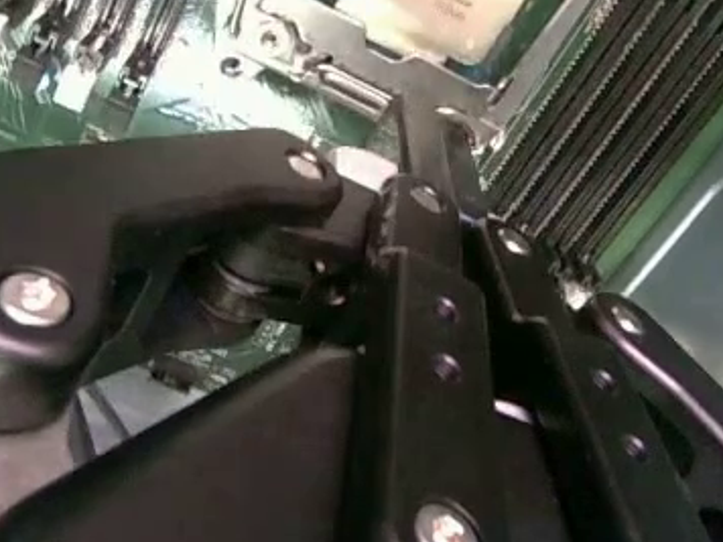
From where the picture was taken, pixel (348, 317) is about 100 mm away.
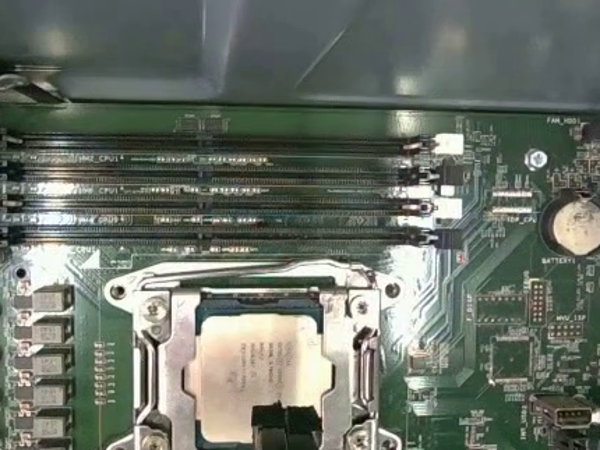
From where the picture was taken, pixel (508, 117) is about 204 mm away.
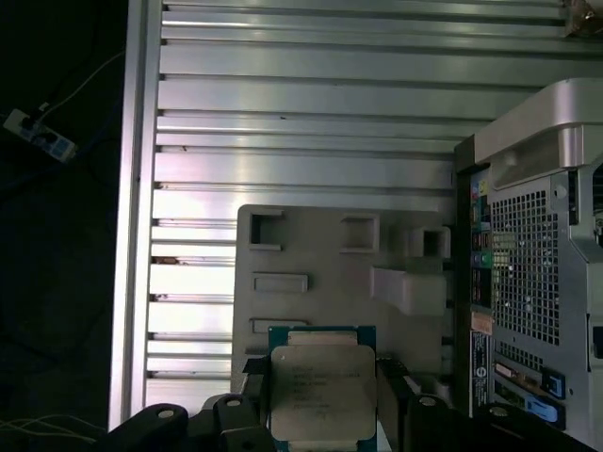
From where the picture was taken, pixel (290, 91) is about 405 mm away.
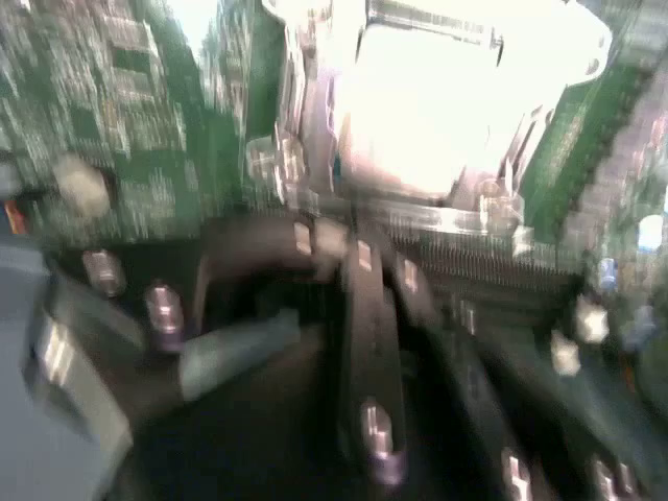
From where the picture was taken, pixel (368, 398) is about 68 mm away.
